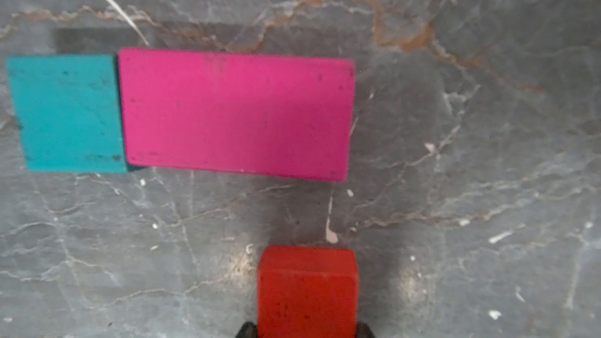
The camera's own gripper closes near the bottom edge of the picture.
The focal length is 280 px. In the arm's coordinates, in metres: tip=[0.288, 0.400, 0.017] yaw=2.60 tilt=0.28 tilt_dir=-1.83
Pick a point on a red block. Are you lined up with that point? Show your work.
Red block: at (307, 313)
Where the gripper would land: (313, 335)
Offset right in the image: about -0.001 m
Offset up in the image: about 0.017 m
Image right, in the arm's axes = (cos(yaw), sin(yaw)) = (cos(2.60), sin(2.60)) = (-0.857, 0.516)
Image up, in the arm's axes = (-sin(yaw), cos(yaw)) = (-0.516, -0.857)
Move = offset right * image right + offset up * image up = -0.001 * (-0.857, 0.516) + 0.017 * (-0.516, -0.857) = (-0.008, -0.015) m
Goal = tip + move = (0.288, 0.400) + (-0.008, -0.015) = (0.280, 0.385) m
Distance to move = sqrt((-0.008)^2 + (-0.015)^2) = 0.017 m
Lined up (within 0.02 m)? 0.017 < 0.02, so yes
